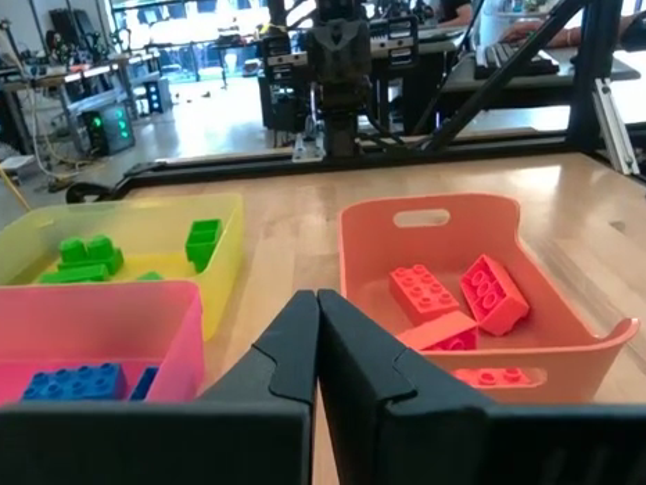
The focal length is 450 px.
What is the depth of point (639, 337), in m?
0.311
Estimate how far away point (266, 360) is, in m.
0.071
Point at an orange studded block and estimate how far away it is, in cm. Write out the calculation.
Pixel: (496, 302)
Opposite edges: (472, 309), (512, 282)
Apparent size = sqrt((512 - 472)^2 + (309 - 282)^2) = 48 px
Physical size: about 3.5 cm
Distance = focal length * physical size / apparent size = 450 * 3.5 / 48 = 32.8 cm
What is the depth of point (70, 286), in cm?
33.9
